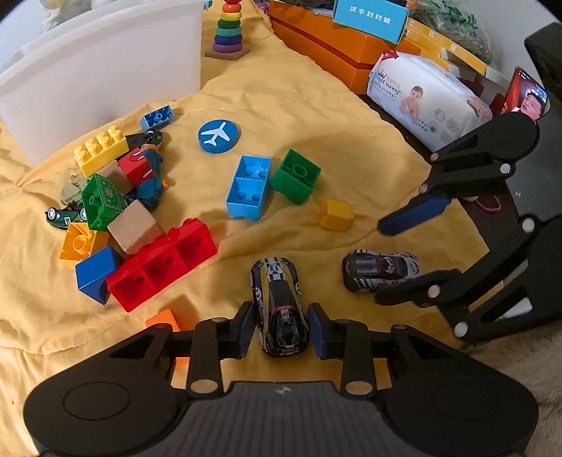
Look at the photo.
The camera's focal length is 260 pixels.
Operator: What's the depth of the surface at x=202, y=301 in this frame? Measure in centimetres. Roughly is fine. Just the number.
Robot: 15
Operator: What's the depth of the surface at x=293, y=212 in this frame? Measure in centimetres. Roughly is fine. Just the number.
Robot: 19
Operator: What's the depth of the surface at x=333, y=315 in this frame? Measure in centimetres. Roughly is fine. Just the number.
Robot: 16
Operator: What's the depth of the surface at x=384, y=147 in this frame? Measure in centimetres. Roughly is fine. Just the number.
Robot: 25
Operator: What's the depth of the surface at x=330, y=206 in this frame? Measure in centimetres. Roughly is fine. Just the number.
Robot: 19
Operator: What's the depth of the surface at x=108, y=181 in this frame? Measure in centimetres. Roughly is fine. Just the number.
Robot: 15
